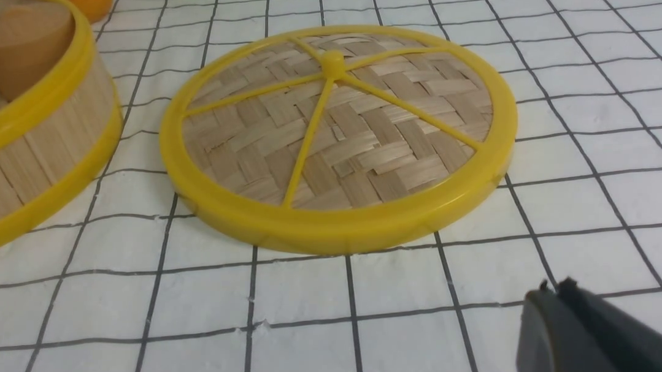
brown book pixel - Not in the image
the point at (621, 350) depth (from camera) - 0.093m
basket visible - True
